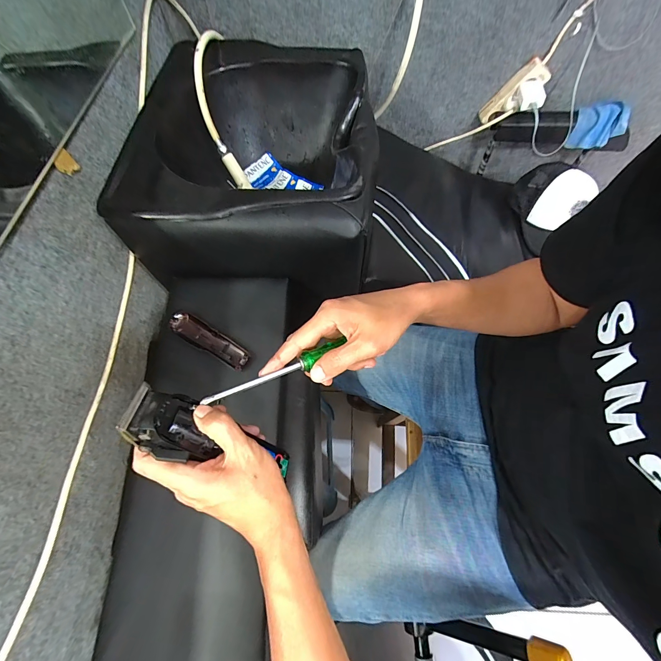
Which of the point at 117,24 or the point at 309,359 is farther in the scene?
the point at 117,24

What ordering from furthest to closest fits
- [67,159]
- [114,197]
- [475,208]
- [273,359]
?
[475,208], [114,197], [67,159], [273,359]

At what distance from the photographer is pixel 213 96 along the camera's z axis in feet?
2.175

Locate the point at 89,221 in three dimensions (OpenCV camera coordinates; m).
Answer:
(-0.359, -0.162, 0.477)

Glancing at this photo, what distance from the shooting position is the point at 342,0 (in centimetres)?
68.8

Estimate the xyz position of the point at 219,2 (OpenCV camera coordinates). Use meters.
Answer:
(-0.239, -0.709, 0.691)

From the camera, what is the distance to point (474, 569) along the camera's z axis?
1.398 ft

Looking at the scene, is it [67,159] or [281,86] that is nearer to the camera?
[67,159]

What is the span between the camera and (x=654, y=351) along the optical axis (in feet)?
0.739

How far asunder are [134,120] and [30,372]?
0.460 metres

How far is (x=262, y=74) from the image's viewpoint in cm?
66.7

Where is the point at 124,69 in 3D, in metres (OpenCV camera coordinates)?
(-0.343, -0.434, 0.532)

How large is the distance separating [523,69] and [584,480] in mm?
919

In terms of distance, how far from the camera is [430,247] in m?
0.697

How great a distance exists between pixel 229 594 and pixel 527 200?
993 millimetres

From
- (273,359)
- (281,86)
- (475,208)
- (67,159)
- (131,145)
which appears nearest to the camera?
(273,359)

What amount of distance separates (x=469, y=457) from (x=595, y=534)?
0.207 m

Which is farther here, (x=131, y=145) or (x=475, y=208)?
(x=475, y=208)

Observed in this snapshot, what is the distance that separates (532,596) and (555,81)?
1.062m

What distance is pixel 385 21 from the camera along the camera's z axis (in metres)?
0.701

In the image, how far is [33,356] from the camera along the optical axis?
0.395 metres

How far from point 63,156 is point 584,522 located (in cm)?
70.3

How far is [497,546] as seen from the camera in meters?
0.427
